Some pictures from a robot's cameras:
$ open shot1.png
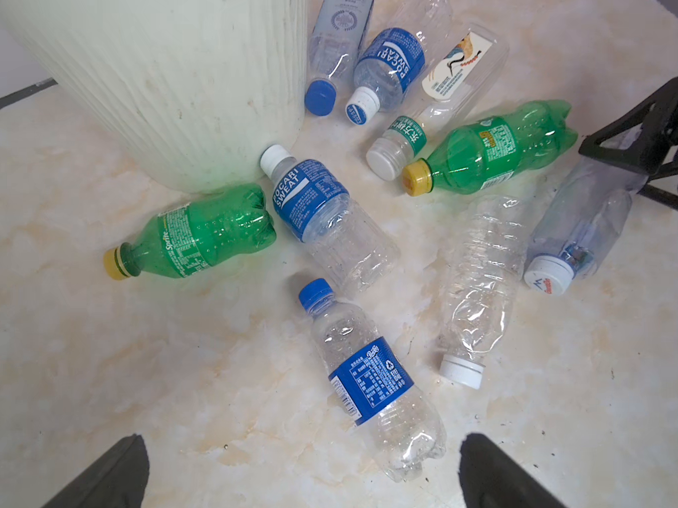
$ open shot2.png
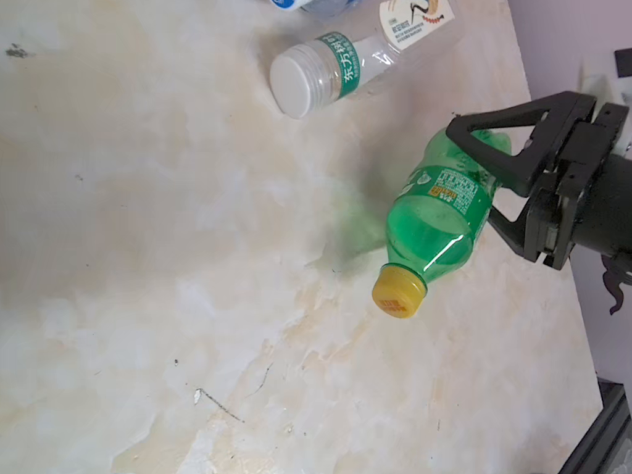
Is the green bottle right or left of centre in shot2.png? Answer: right
